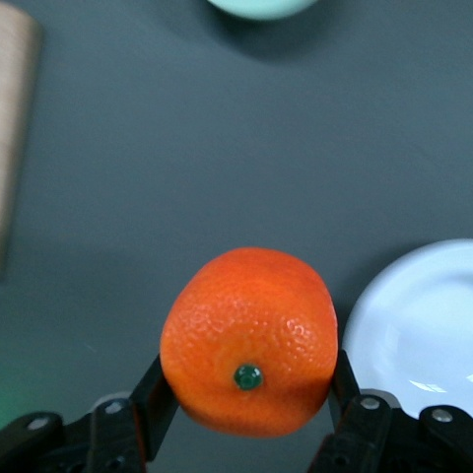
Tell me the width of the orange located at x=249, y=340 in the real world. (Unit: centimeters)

6.0 centimeters

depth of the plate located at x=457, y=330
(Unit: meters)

0.391 meters

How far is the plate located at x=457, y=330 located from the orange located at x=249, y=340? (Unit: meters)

0.342 meters

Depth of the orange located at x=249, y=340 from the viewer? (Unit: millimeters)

116 millimeters

